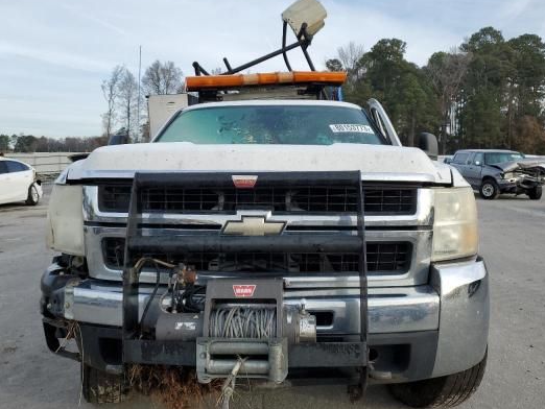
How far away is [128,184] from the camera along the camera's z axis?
91.8 inches

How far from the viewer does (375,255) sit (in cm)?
236

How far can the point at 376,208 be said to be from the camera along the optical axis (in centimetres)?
235

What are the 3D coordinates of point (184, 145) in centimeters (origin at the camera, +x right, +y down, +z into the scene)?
(-44, -29, 250)

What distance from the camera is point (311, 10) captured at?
22.6 feet

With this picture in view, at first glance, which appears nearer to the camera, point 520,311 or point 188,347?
point 188,347

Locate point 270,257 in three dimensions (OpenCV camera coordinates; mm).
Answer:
(-8, 248, 2378)

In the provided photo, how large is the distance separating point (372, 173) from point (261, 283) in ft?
2.31

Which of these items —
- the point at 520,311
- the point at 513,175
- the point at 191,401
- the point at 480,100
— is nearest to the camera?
the point at 191,401

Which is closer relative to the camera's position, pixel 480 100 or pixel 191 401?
pixel 191 401

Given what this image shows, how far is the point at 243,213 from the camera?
7.56 feet

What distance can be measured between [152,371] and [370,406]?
1.31 m

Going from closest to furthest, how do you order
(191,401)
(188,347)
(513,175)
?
(188,347)
(191,401)
(513,175)

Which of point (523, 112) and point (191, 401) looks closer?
point (191, 401)

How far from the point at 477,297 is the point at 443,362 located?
0.34 metres

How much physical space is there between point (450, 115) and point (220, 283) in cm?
6429

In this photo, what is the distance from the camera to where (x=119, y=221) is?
2.34 meters

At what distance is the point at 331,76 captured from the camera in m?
5.58

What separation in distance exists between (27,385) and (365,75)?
177 feet

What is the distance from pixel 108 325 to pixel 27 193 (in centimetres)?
1382

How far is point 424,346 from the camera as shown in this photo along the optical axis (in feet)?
7.32

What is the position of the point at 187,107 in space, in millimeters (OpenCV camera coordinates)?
(-731, -830, 4324)

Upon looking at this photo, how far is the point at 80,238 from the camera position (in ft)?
8.01
